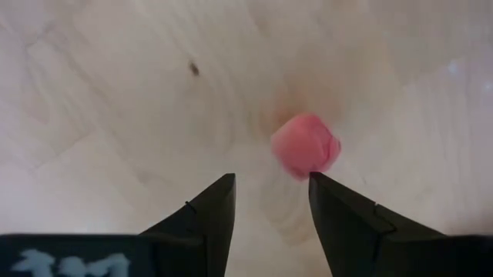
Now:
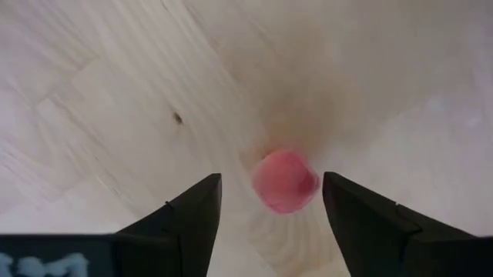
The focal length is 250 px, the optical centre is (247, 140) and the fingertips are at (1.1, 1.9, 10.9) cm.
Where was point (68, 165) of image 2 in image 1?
[66, 121]
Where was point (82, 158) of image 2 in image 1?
[83, 113]
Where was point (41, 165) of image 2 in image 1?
[33, 120]
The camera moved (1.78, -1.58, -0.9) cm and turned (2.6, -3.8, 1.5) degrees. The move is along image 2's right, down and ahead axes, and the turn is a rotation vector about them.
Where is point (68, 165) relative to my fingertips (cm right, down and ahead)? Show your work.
Match in image 1: (66, 121)
Lens distortion: small
With the camera's turn undone = (66, 121) rotated by (-2.6, 3.8, -1.5) degrees = (90, 137)
Shift in y = 137 - 165 = -28 px
Pixels from centre = 137 - 140 = -3 px
Depth = (focal length · move down - pixels from centre · move ahead) / shift = (250 · (-1.58) - (-3) · (-0.9)) / (-28) = (-395 - 2.7) / (-28) = -397.7 / (-28) = 14.2 cm
Right of the camera ≈ -10.3 cm
Down from the camera ≈ 1.5 cm
From the fingertips = (right, down, depth) - fingertips = (-10.3, 1.5, 14.2) - (1.1, 1.9, 10.9) = (-11.4, -0.4, 3.3) cm
Is that point where the fingertips would close? no
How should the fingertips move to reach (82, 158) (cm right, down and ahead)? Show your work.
Match in image 1: (83, 113)
Lens distortion: small
With the camera's turn undone = (83, 113) rotated by (-2.6, 3.8, -1.5) degrees = (106, 129)
Shift in y = 129 - 158 = -29 px
Pixels from centre = 129 - 140 = -11 px
Depth = (focal length · move down - pixels from centre · move ahead) / shift = (250 · (-1.58) - (-11) · (-0.9)) / (-29) = (-395 - 9.9) / (-29) = -404.9 / (-29) = 14.0 cm
Right of the camera = (x - centre x) · depth / focal length = (82 - 247) · 14.0 / 250 = -9.2 cm
Down from the camera = (y - centre y) · depth / focal length = (158 - 140) · 14.0 / 250 = 1.0 cm
From the fingertips = (right, down, depth) - fingertips = (-9.2, 1.0, 14.0) - (1.1, 1.9, 10.9) = (-10.3, -0.9, 3.1) cm
Is that point where the fingertips would close? no
